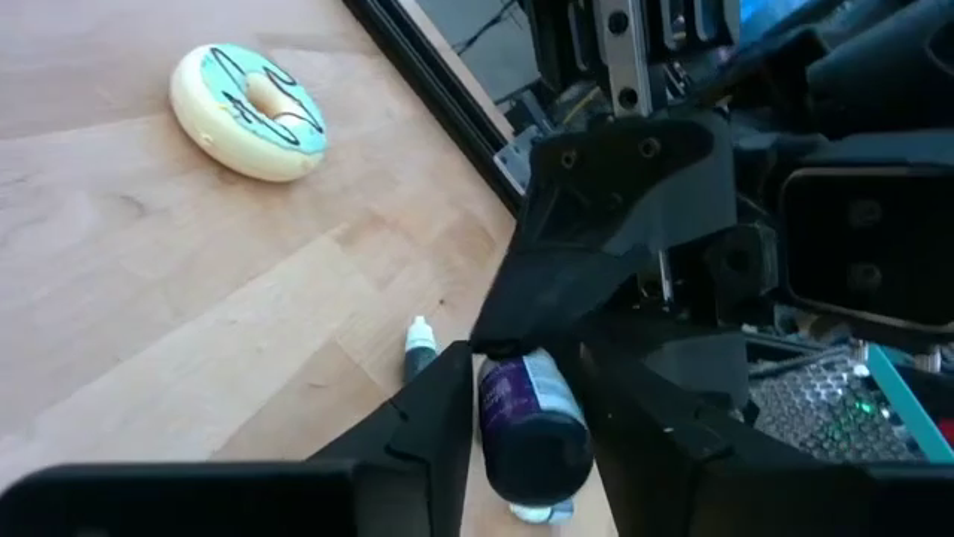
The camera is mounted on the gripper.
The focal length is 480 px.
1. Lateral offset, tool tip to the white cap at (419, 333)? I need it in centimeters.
left: 4.6 cm
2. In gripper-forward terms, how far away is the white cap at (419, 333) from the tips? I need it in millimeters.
approximately 156 mm
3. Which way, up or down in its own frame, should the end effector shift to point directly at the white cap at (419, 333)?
down
